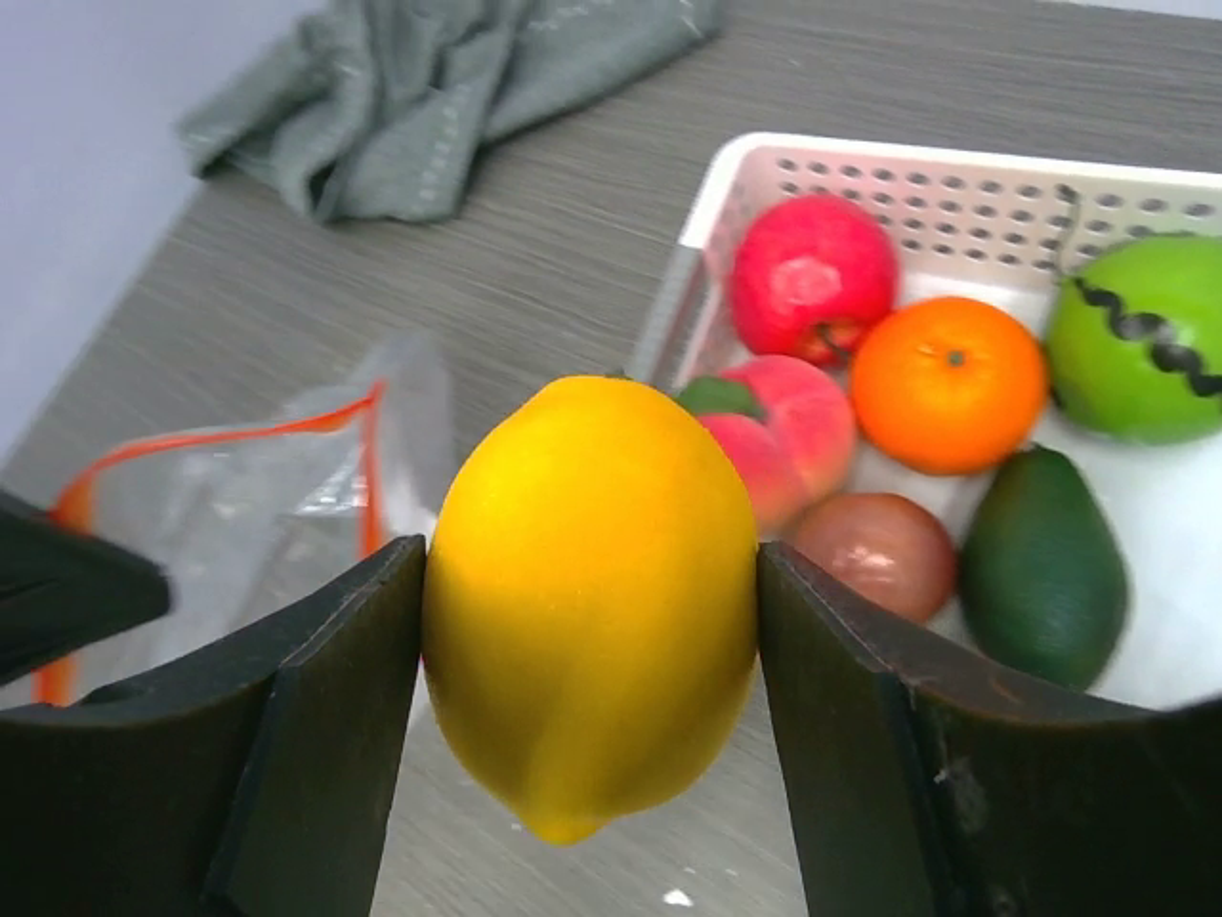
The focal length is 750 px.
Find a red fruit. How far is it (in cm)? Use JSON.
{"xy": [816, 266], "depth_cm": 32.5}
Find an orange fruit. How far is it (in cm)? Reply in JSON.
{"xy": [948, 383], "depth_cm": 29.3}
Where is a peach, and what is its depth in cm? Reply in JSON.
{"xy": [778, 415], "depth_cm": 31.9}
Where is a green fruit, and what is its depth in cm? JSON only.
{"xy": [1041, 564], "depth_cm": 27.4}
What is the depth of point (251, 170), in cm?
58.0
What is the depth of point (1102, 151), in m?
0.379
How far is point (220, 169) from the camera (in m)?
0.606
